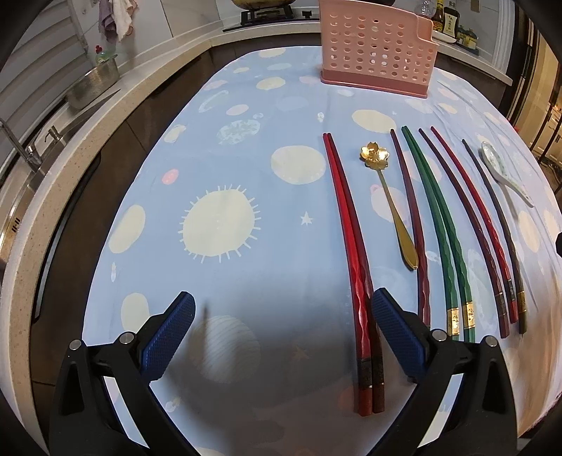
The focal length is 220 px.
**Which one is deeper in the image, the surface at x=190, y=379 or the surface at x=117, y=291?
(A) the surface at x=117, y=291
(B) the surface at x=190, y=379**
A

**From this vantage point, how far off is the surface at x=411, y=281?
(A) 0.20 m
(B) 0.08 m
(C) 0.12 m
(D) 0.32 m**
C

**please estimate depth for the surface at x=300, y=98
(A) 0.25 m
(B) 0.41 m
(C) 0.66 m**
A

